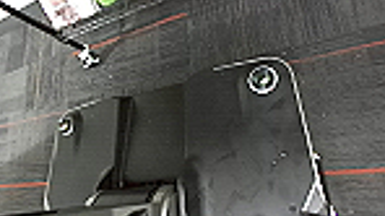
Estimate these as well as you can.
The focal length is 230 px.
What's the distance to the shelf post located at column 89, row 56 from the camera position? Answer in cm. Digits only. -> 96.4
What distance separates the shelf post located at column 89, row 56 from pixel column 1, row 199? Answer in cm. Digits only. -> 87.9
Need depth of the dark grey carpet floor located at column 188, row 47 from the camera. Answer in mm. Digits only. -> 858
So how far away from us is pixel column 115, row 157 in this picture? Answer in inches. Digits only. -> 21.4
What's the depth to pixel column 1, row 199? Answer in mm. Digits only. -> 1112
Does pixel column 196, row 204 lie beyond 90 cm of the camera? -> No
